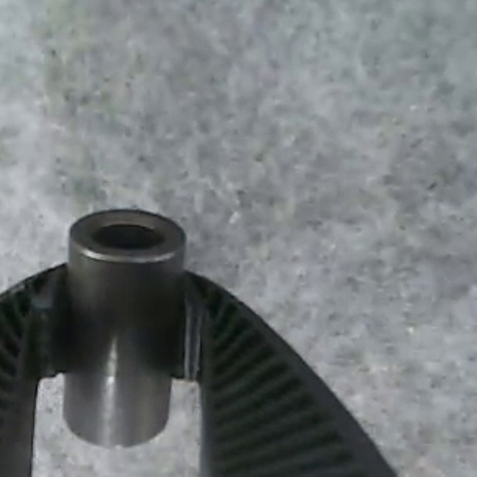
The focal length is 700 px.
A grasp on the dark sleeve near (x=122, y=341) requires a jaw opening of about 0.8 in.
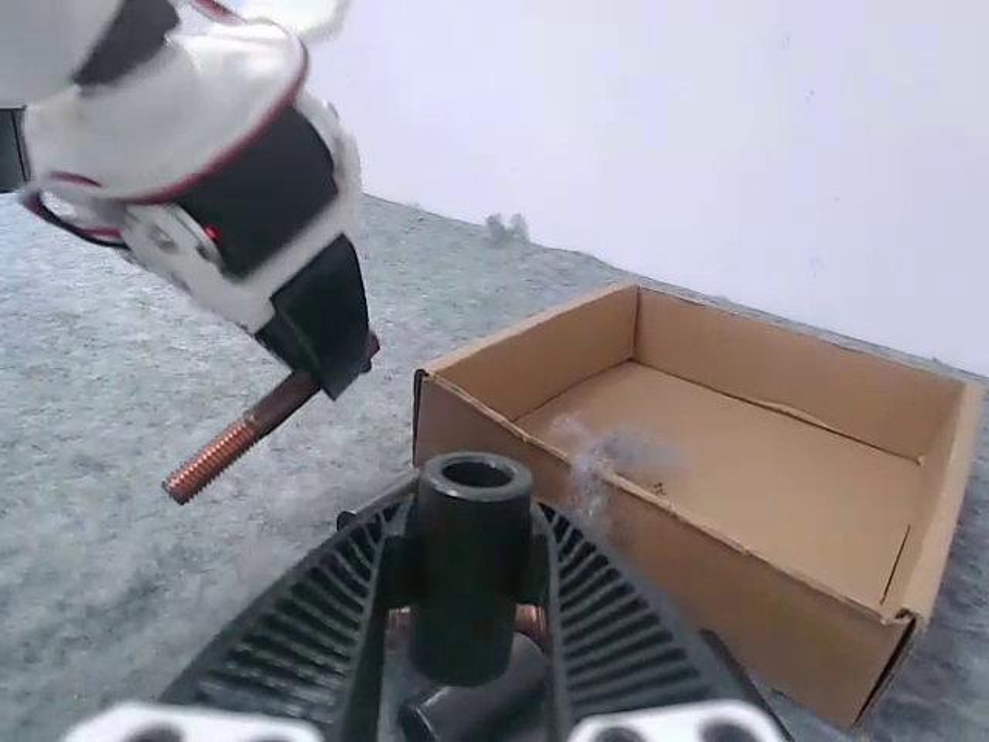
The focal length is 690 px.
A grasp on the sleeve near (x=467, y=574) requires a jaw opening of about 0.7 in.
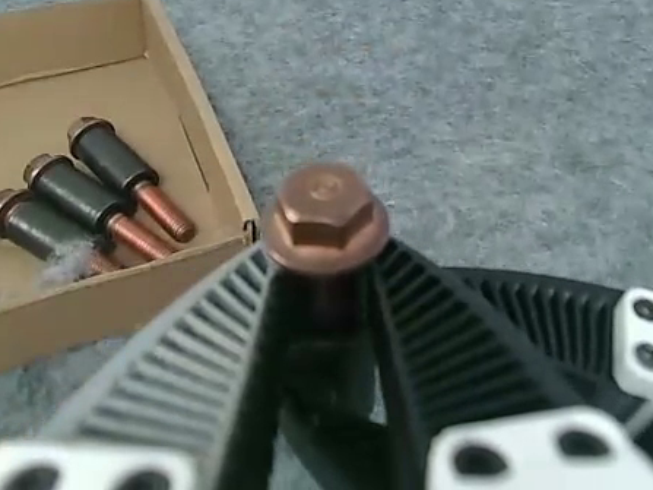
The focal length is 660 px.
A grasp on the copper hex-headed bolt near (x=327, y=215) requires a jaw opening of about 0.8 in.
